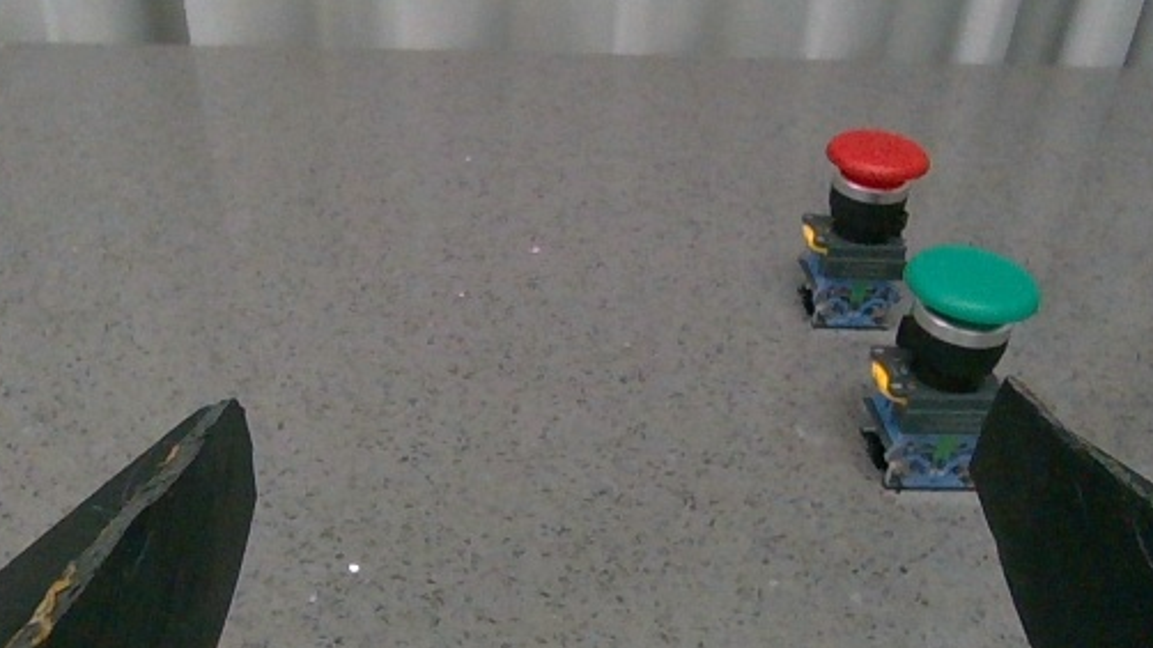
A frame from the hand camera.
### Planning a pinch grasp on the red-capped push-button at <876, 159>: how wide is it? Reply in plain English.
roughly 1.4 in

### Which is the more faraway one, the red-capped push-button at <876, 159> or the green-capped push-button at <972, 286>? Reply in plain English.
The red-capped push-button, it's more distant.

